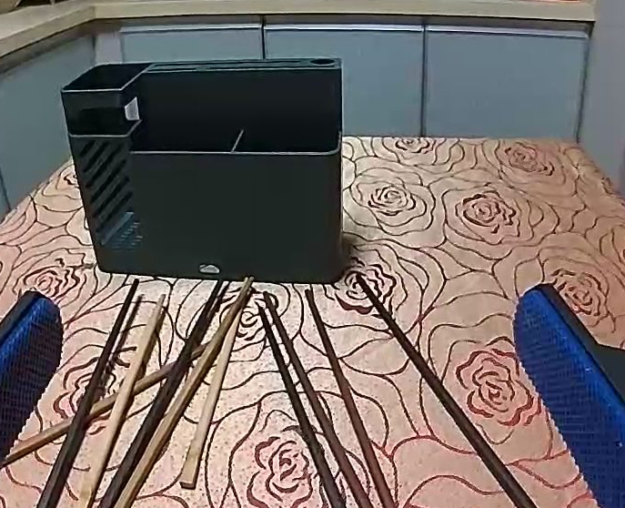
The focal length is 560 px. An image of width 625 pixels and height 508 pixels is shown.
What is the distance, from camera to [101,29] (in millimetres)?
1231

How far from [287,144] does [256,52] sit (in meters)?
0.868

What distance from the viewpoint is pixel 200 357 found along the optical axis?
0.373 meters

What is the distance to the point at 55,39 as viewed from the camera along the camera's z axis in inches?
42.99

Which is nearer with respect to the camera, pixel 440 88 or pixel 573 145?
pixel 573 145

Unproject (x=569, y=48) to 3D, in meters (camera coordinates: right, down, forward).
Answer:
(0.579, -0.430, 1.093)

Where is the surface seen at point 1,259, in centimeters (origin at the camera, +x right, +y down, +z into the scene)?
(-29.2, 1.6, 47.3)

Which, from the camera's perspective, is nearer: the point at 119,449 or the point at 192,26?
the point at 119,449

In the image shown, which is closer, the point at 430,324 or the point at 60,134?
the point at 430,324

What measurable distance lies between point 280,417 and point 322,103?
0.744ft

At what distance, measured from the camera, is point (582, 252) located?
46.4 centimetres

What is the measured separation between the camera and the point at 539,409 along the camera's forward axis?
0.326m

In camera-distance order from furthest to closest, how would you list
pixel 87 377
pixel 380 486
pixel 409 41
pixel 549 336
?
pixel 409 41 > pixel 87 377 > pixel 380 486 > pixel 549 336

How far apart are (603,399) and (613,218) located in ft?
1.633

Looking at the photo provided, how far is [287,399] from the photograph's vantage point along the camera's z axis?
1.142ft

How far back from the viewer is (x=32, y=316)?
10.2 cm

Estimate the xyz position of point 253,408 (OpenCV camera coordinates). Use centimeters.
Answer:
(-3.6, 9.8, 34.1)

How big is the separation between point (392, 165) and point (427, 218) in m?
0.125

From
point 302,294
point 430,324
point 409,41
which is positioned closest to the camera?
point 430,324

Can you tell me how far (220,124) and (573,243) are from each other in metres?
0.331

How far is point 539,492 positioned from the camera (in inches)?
10.79

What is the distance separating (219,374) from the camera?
0.362 m

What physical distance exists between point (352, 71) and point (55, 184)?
786 millimetres
